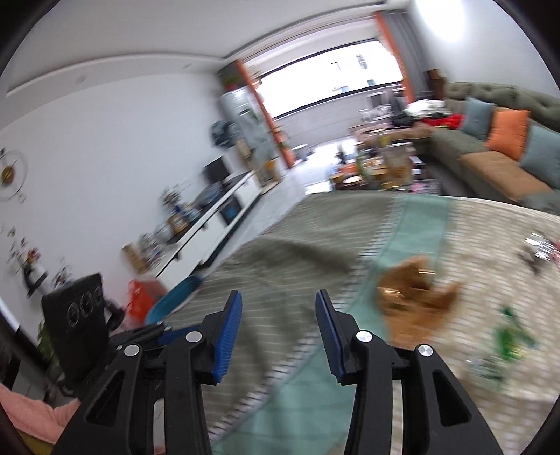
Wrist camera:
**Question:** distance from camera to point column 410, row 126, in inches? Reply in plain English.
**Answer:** Point column 410, row 126 appears at a camera distance of 68.4 inches.

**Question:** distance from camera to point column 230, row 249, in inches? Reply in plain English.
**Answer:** Point column 230, row 249 appears at a camera distance of 80.4 inches.

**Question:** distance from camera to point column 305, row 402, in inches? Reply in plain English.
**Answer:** Point column 305, row 402 appears at a camera distance of 5.5 inches.

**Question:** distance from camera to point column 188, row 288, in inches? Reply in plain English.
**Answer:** Point column 188, row 288 appears at a camera distance of 20.0 inches.

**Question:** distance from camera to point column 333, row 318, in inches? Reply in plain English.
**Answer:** Point column 333, row 318 appears at a camera distance of 3.5 inches.

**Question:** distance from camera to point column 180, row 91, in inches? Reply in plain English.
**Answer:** Point column 180, row 91 appears at a camera distance of 85.3 inches.

